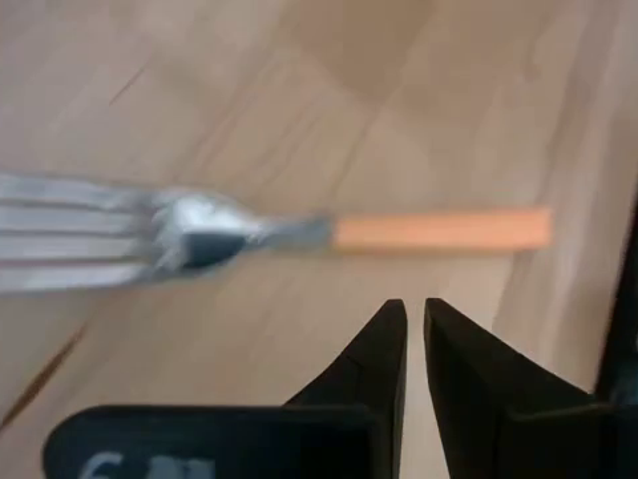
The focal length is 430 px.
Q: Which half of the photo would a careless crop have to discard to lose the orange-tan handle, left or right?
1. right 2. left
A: 1
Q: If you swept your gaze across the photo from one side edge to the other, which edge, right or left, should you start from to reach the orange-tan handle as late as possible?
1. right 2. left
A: 2
